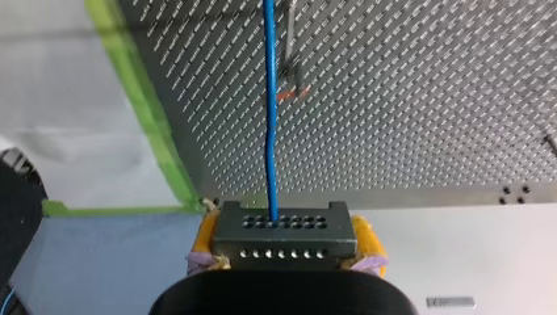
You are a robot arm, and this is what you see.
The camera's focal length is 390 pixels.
Input: Estimate depth: the clip at (293, 70). [cm] Number only.
Output: 50.6
Input: How much farther off is the surface at (66, 272) than the surface at (87, 101), in cm? Number only.
Output: 34.0
Input: Is it more than 40 cm from the camera to the surface at (406, 176)?
Output: yes
